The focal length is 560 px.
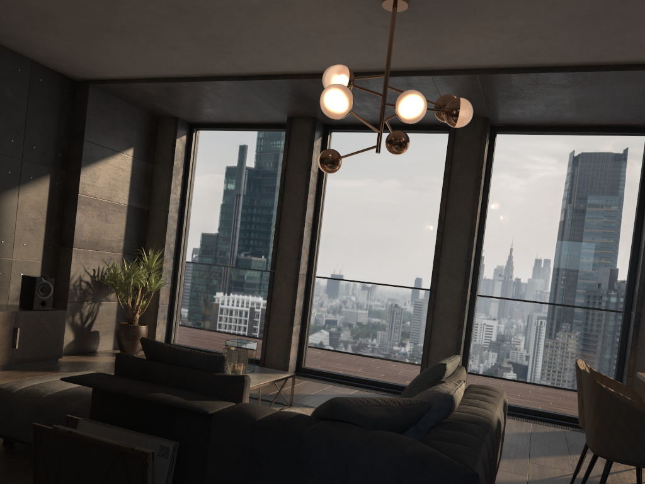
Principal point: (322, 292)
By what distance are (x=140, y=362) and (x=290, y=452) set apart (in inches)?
40.6

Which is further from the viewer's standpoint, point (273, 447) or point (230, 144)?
point (230, 144)

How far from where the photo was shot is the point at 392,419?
2.45 meters

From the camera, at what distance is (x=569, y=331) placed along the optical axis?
566cm

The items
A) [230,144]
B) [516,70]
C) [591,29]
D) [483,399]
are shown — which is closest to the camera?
[483,399]

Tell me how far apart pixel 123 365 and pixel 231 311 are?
14.0 feet

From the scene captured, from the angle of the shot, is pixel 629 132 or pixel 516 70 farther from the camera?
pixel 629 132

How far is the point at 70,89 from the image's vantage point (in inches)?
241

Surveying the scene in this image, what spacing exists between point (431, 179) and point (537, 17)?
260 cm

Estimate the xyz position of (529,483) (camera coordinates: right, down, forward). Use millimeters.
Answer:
(1371, 1259, 3686)

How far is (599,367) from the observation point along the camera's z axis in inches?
219

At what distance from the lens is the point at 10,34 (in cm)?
504

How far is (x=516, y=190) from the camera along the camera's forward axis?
5.87 meters

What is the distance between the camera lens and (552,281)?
18.8 feet

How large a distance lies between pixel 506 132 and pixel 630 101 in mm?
1294

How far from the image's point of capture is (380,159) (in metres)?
6.41

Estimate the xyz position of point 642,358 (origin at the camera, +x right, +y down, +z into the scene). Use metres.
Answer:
(2.98, 0.61, 5.18)

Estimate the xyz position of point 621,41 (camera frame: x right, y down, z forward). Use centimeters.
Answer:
(208, -174, 386)

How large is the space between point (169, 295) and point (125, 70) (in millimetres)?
2839

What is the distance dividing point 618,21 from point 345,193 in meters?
3.44

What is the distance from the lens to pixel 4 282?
222 inches

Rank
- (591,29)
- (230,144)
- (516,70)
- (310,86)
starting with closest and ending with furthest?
(591,29) → (516,70) → (310,86) → (230,144)
